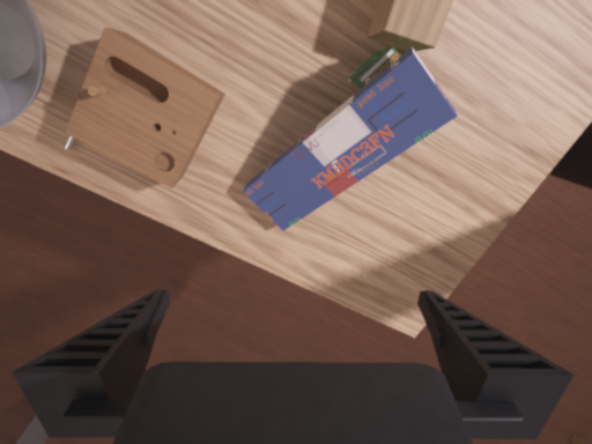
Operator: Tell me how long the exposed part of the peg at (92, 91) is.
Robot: about 1.6 cm
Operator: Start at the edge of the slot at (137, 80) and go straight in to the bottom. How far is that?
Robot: about 1.8 cm
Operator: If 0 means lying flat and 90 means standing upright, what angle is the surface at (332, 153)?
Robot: about 21 degrees
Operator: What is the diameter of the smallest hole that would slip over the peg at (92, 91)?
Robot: about 0.7 cm
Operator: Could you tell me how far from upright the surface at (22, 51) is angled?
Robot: about 90 degrees
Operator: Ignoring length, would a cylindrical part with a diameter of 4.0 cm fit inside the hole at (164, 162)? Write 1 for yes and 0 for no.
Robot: 0
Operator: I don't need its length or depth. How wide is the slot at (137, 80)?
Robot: about 1.6 cm
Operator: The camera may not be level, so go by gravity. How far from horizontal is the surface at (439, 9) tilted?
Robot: about 0 degrees
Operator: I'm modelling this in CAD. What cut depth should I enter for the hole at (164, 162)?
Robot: about 0.7 cm
